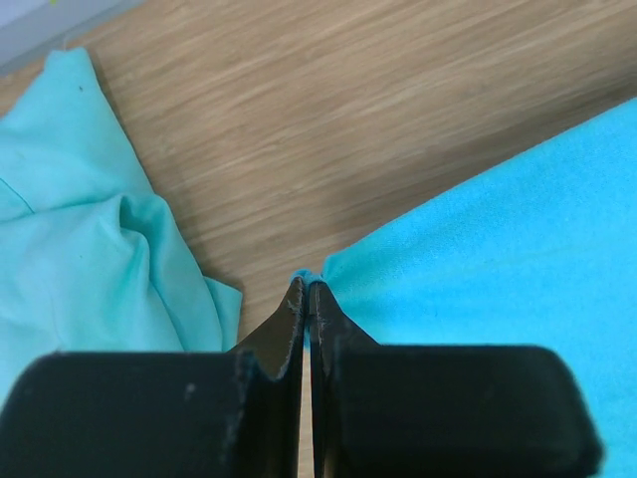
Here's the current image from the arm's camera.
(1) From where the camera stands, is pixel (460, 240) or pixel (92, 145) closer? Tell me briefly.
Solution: Pixel (460, 240) is closer to the camera.
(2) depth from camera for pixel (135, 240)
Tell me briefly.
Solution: About 20.8 centimetres.
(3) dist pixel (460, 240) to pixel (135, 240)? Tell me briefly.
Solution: Around 16.5 centimetres, point to point.
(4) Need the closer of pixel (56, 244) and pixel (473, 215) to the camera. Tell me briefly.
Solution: It looks like pixel (473, 215) is nearer.
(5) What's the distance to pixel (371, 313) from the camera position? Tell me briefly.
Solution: I'd estimate 18.5 centimetres.
